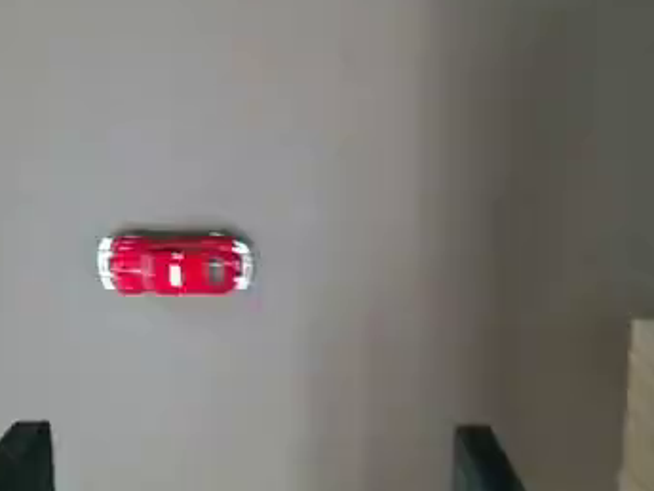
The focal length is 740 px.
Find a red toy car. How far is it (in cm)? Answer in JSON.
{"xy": [160, 265], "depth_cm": 56.7}
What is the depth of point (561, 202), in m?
0.575
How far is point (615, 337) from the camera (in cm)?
59.2
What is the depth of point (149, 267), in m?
0.568
